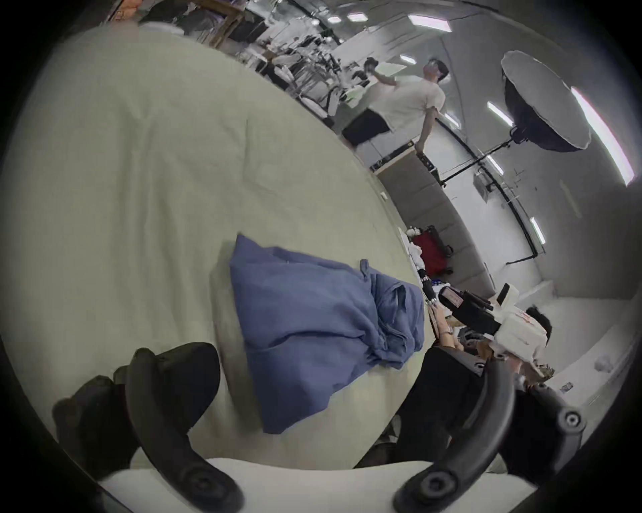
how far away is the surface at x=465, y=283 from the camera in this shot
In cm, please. 86 centimeters
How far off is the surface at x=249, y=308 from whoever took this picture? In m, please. 0.13 meters
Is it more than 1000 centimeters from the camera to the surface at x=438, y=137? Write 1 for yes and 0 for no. 0
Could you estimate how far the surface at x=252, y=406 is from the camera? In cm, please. 10 centimeters
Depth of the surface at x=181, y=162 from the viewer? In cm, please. 14 centimeters
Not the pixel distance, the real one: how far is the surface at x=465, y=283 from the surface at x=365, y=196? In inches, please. 30 inches
